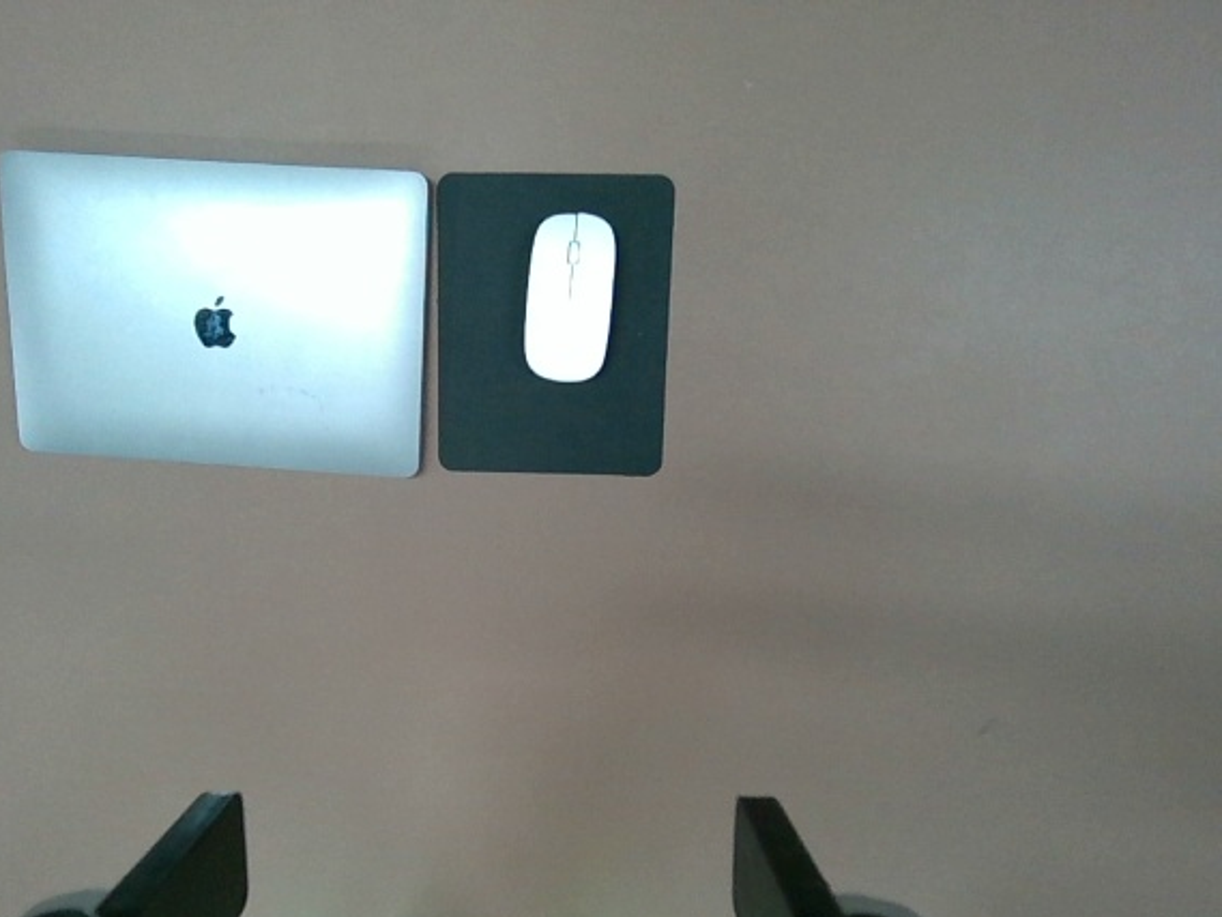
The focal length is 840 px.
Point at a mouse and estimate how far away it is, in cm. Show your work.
Pixel: (574, 241)
Edges: (562, 382), (577, 213)
Size in pixels = √((577 − 562)² + (382 − 213)²) = 170 px
Actual size ≈ 11.5 cm
Depth = focal length × actual size ÷ size in pixels = 840 × 11.5 ÷ 170 = 56.8 cm
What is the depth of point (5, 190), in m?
0.583
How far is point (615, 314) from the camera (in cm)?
58.8
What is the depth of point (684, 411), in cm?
60.0
